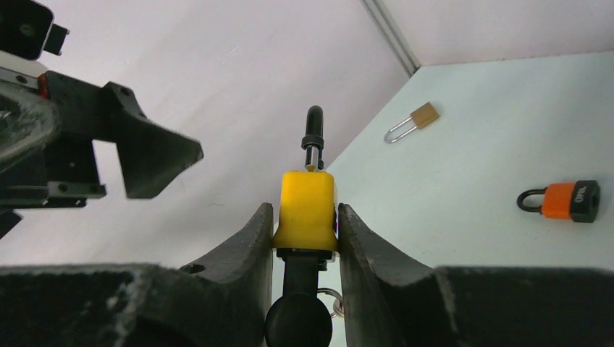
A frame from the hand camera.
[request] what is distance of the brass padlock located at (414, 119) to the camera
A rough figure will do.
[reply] about 62 cm
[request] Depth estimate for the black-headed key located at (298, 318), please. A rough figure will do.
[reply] about 10 cm
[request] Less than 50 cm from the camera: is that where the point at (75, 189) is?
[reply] yes
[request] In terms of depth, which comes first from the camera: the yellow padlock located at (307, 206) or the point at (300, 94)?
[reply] the yellow padlock located at (307, 206)
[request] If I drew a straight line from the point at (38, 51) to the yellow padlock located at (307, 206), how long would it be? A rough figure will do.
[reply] about 25 cm
